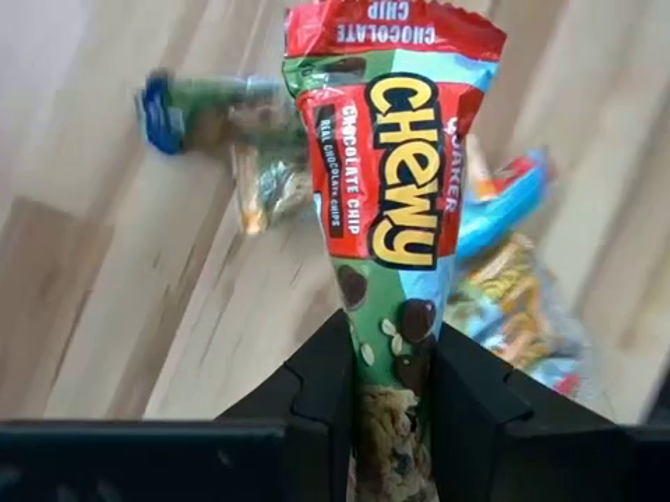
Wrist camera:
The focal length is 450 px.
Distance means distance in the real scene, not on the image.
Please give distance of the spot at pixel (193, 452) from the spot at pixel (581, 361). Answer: 29.8 cm.
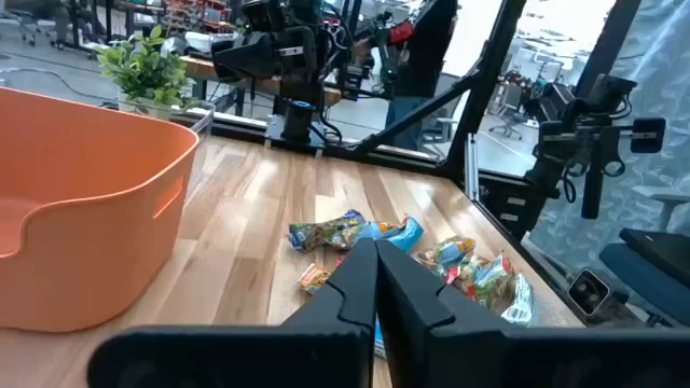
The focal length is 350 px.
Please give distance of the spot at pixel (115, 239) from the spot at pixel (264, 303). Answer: 14.0 cm.
